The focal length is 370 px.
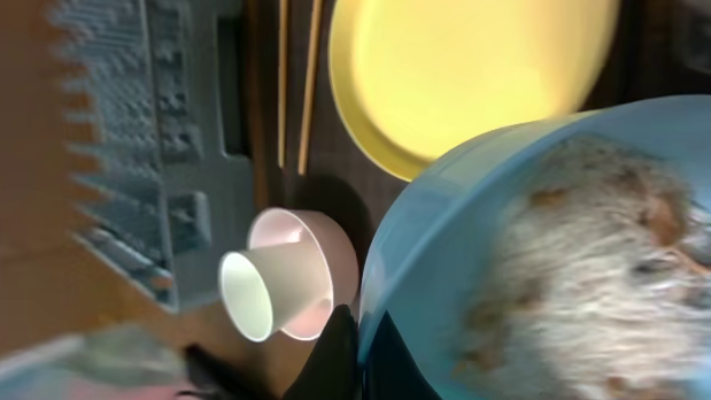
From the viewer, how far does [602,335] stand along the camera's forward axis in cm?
13.1

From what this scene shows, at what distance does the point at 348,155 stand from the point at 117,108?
0.504m

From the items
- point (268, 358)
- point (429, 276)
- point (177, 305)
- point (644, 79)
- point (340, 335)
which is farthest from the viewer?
point (268, 358)

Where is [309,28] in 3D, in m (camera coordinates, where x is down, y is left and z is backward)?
(-0.151, 0.041, -0.327)

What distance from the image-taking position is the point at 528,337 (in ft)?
0.441

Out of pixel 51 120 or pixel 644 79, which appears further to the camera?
pixel 51 120

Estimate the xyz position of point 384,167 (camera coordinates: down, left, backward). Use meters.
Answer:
(-0.024, -0.021, -0.273)

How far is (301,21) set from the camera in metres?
0.332

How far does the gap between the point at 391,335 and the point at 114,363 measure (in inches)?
41.41

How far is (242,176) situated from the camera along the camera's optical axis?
422 millimetres

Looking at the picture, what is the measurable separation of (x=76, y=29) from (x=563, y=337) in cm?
80.8

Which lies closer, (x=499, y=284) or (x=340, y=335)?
(x=340, y=335)

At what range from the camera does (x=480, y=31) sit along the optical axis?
0.225 m

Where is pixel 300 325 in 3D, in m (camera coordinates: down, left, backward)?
(0.115, 0.050, -0.341)

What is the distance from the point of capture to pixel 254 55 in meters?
0.387

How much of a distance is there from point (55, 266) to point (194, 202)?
2.014ft

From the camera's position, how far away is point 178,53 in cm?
36.0

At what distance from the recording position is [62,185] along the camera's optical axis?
766 millimetres

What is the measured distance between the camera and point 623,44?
181 millimetres

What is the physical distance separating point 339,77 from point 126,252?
48.6 cm

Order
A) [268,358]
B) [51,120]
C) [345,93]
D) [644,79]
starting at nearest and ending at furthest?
[644,79] < [345,93] < [268,358] < [51,120]

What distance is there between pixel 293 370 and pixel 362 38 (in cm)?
37.2

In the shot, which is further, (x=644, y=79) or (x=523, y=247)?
(x=644, y=79)
